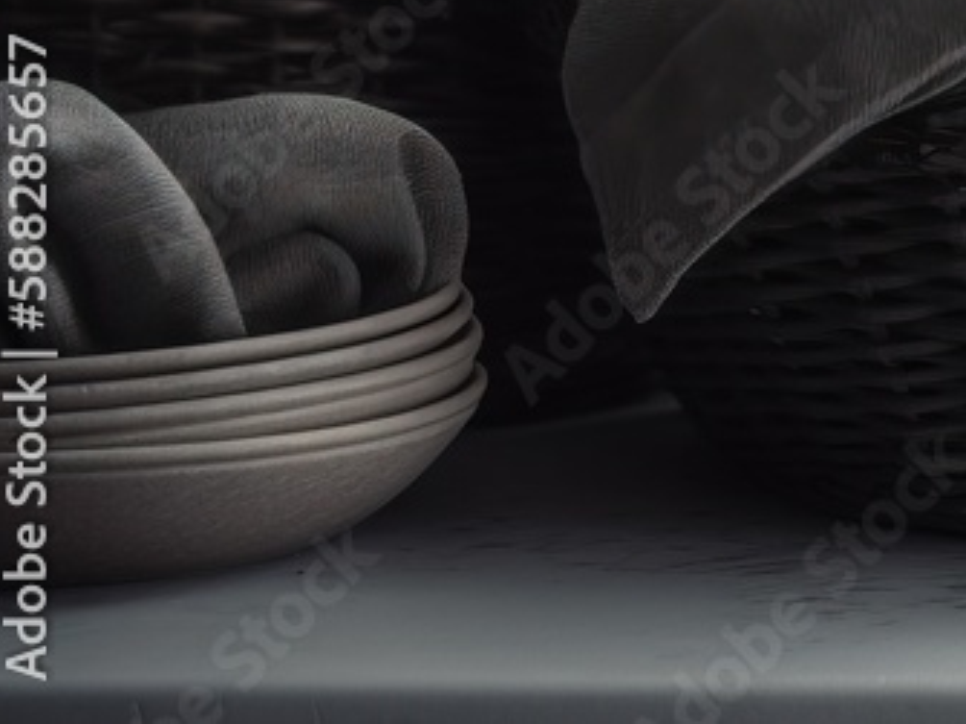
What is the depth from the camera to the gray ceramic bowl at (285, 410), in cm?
170.1
